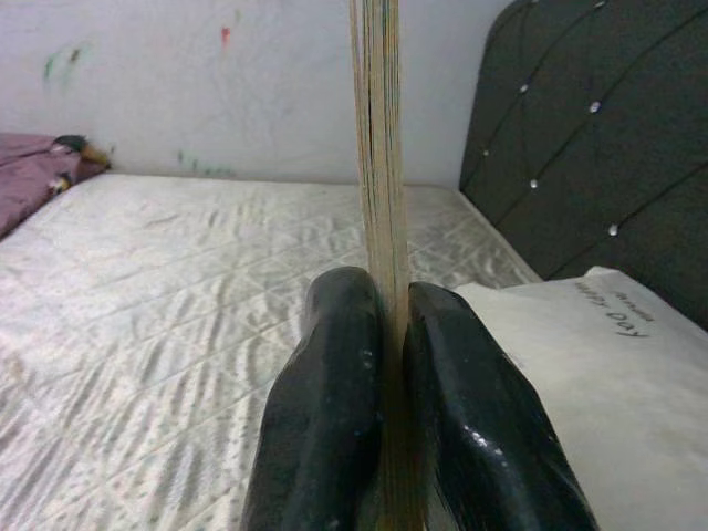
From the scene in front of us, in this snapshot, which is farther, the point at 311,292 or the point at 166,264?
the point at 166,264

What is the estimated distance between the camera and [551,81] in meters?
0.919

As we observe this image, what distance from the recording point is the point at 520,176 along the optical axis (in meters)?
1.029

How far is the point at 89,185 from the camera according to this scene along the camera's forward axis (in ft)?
3.977

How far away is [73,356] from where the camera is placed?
0.645 meters

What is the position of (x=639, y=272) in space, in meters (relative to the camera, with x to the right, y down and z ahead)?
(0.434, 0.013, 0.687)

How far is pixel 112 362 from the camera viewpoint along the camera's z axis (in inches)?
25.28

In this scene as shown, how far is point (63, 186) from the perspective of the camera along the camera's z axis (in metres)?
1.159

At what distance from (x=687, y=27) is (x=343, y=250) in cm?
68.2

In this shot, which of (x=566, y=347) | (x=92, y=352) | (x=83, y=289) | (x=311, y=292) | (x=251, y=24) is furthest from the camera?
(x=251, y=24)

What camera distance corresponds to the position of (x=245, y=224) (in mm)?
1074

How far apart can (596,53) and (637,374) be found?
0.609m

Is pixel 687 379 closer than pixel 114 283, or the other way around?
pixel 687 379

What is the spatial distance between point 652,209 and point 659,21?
0.932ft

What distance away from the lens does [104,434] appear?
0.536m

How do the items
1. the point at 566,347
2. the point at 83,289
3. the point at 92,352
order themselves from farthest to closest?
1. the point at 83,289
2. the point at 92,352
3. the point at 566,347

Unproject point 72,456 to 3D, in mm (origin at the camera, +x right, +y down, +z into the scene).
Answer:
(-323, 218, 508)

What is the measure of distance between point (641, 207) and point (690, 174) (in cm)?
9.0

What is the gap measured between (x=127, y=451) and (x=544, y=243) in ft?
2.678

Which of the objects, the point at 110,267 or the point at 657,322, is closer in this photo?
the point at 657,322

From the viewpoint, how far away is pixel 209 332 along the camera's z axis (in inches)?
28.15

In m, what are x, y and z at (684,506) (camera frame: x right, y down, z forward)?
(0.253, 0.187, 0.348)

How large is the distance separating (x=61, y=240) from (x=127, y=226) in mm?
132
